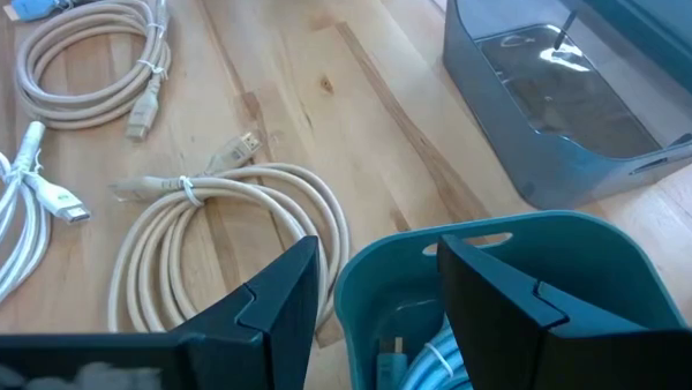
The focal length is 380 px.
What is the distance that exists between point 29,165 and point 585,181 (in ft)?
1.260

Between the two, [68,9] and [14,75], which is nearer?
[14,75]

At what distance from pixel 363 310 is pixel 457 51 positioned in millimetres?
215

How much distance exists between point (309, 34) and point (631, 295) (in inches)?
12.79

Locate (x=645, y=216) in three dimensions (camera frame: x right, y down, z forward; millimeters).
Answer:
(213, 15, 262)

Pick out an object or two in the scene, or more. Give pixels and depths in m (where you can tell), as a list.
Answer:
- teal bin [490, 229]: 0.184 m
- blue coiled cable [434, 367]

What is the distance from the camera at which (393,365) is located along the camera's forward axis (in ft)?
0.688

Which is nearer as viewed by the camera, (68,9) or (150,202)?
(150,202)

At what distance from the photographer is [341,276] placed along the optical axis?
0.561 ft

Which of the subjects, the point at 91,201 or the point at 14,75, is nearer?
the point at 91,201

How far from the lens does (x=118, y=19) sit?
37.3 cm

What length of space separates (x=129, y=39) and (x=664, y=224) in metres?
0.481

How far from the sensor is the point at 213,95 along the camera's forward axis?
1.087 ft

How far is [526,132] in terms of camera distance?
0.777 ft

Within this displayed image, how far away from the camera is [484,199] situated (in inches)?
10.85

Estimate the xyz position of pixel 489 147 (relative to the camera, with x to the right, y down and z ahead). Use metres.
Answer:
(0.113, -0.038, 0.296)

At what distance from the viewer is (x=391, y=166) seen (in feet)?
0.955

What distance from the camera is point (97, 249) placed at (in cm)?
26.8
